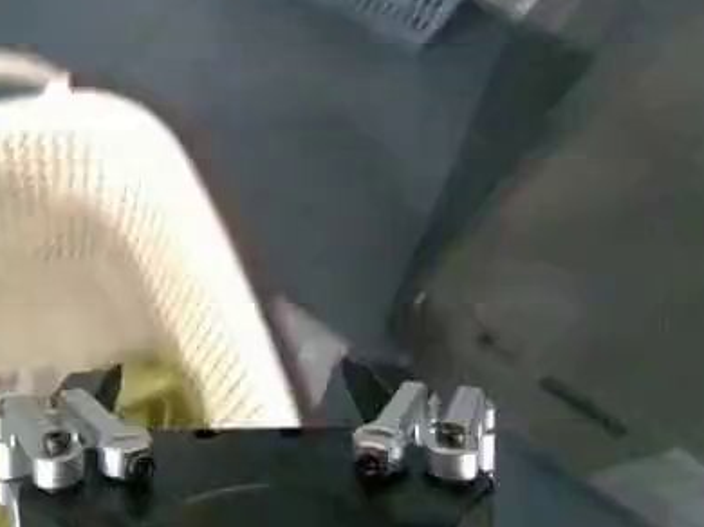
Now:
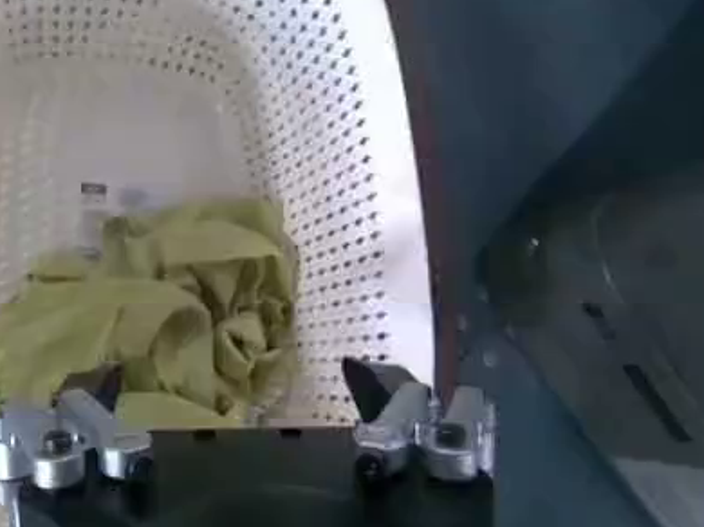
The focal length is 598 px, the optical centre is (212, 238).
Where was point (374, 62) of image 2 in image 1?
[188, 196]
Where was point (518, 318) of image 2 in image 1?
[440, 373]
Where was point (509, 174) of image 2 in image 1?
[389, 250]
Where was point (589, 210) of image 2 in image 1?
[440, 256]
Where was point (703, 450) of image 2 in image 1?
[643, 438]
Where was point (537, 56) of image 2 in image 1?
[377, 149]
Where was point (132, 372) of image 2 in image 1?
out of view
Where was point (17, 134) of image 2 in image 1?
out of view
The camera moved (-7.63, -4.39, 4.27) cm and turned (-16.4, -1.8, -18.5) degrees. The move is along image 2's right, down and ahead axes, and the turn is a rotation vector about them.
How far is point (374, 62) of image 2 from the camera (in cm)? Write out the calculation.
In image 1: (188, 196)
Lens distortion: small
With the camera's turn undone = (188, 196) rotated by (16.4, 1.8, 18.5) degrees = (250, 16)
Disparity in x = 250 − 374 = -124 px
Pixels from centre = 250 − 212 = 38 px
Depth = (focal length × move right − pixels from centre × move ahead) ÷ disparity = (598 × (-7.63) − 38 × 4.27) ÷ (-124) = (-4562.74 − 162.26) ÷ (-124) = -4725 ÷ (-124) = 38.1 cm
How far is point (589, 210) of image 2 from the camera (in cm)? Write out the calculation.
In image 1: (440, 256)
Lens distortion: small
With the camera's turn undone = (440, 256) rotated by (16.4, 1.8, 18.5) degrees = (475, 162)
Disparity in x = 475 − 589 = -114 px
Pixels from centre = 475 − 212 = 263 px
Depth = (focal length × move right − pixels from centre × move ahead) ÷ disparity = (598 × (-7.63) − 263 × 4.27) ÷ (-114) = (-4562.74 − 1123.01) ÷ (-114) = -5685.75 ÷ (-114) = 49.9 cm
